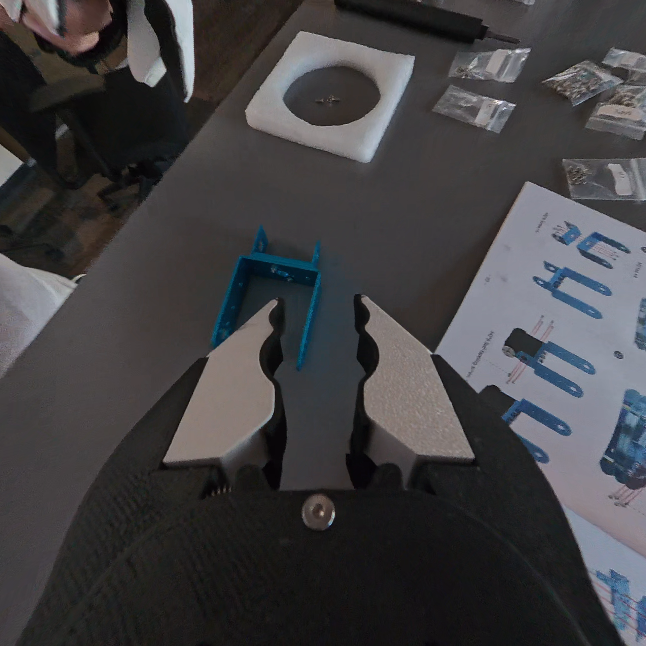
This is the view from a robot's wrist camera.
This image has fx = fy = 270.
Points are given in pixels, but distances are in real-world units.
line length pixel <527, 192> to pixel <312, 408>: 24 centimeters
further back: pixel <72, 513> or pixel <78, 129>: Pixel <78, 129>
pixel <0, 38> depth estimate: 93 centimeters
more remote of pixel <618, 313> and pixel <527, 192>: Pixel <527, 192>
